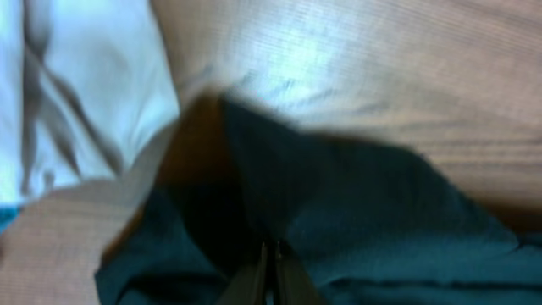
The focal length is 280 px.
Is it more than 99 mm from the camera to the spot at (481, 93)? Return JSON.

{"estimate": true}

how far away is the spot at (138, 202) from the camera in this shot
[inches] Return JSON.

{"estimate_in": 8.6}

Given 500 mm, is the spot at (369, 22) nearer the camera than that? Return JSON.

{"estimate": true}

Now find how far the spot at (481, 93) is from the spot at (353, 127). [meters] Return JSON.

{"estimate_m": 0.123}

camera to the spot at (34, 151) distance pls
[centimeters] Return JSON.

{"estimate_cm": 15.0}

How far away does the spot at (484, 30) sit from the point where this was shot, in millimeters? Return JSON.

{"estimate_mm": 225}

